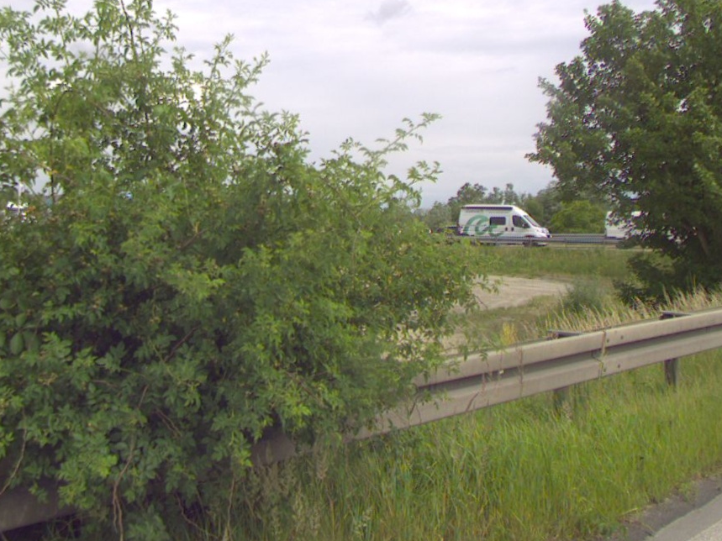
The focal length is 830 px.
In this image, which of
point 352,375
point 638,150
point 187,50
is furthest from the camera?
point 638,150

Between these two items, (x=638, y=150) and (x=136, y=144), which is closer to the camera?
(x=136, y=144)

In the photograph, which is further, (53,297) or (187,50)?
(187,50)

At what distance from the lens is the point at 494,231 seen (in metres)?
54.4

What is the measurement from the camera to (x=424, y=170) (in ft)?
9.98

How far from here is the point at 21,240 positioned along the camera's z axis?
2622 mm

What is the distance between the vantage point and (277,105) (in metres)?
3.51

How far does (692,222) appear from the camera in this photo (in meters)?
23.3

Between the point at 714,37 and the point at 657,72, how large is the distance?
71.6 inches

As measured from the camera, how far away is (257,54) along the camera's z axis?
311 cm

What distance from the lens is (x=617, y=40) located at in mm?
23034

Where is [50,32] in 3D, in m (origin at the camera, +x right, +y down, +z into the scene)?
(-1.31, -0.97, 3.33)

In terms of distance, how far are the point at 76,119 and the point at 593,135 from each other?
20.1m

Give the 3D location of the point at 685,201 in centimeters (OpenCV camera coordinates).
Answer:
(809, -175, 2340)

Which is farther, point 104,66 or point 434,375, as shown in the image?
point 434,375

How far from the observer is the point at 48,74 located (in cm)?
319

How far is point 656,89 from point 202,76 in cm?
1937

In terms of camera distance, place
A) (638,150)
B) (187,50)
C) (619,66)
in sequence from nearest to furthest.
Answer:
1. (187,50)
2. (638,150)
3. (619,66)

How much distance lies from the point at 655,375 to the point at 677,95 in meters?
17.1

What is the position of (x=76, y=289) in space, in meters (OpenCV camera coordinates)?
(-0.90, 0.06, 2.55)

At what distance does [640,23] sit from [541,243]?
29.3 meters

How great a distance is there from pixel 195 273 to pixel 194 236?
0.19 m

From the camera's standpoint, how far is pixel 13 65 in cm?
312
